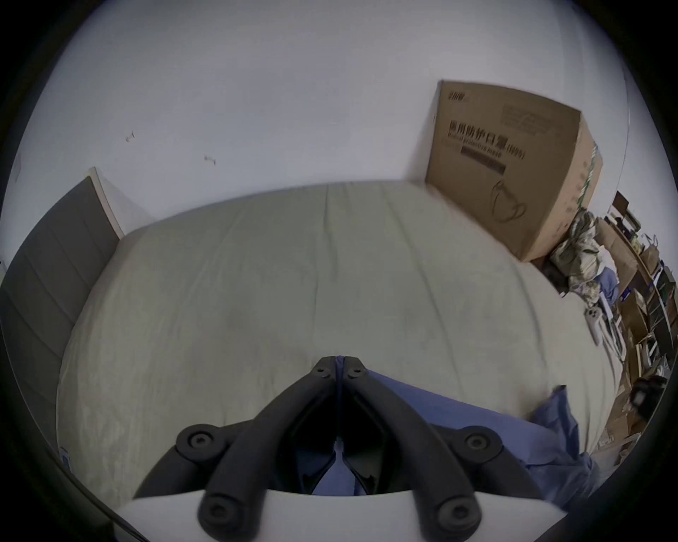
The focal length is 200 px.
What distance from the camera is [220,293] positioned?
13.78 inches

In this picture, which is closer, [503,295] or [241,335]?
[241,335]

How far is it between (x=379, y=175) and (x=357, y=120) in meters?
0.257

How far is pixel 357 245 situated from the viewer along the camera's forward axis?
454 millimetres

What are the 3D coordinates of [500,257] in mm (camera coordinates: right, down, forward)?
(458, -41, 450)

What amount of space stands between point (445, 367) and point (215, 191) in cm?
88.5

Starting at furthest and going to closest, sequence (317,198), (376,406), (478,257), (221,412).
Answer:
(317,198), (478,257), (221,412), (376,406)

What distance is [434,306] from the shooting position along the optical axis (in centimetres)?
33.9

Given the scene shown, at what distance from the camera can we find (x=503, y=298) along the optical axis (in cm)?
34.7

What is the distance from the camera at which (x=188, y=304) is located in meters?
0.326

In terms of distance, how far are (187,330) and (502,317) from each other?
0.607m

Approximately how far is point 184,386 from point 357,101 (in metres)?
0.910

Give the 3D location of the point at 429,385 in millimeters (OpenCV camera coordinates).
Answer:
(130, 163, 240)

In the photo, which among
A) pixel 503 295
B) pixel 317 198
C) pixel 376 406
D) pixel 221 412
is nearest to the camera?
pixel 376 406

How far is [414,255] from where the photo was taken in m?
0.435

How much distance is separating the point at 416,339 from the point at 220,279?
1.288ft

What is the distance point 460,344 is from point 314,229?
16.29 inches

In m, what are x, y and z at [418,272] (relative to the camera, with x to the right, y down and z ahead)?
(0.165, 0.001, 0.399)

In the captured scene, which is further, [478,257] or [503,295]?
[478,257]

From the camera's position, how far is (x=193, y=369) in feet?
0.784

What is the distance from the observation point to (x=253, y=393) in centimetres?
22.9

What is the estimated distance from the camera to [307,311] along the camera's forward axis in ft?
1.085

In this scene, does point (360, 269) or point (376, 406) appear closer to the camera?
point (376, 406)
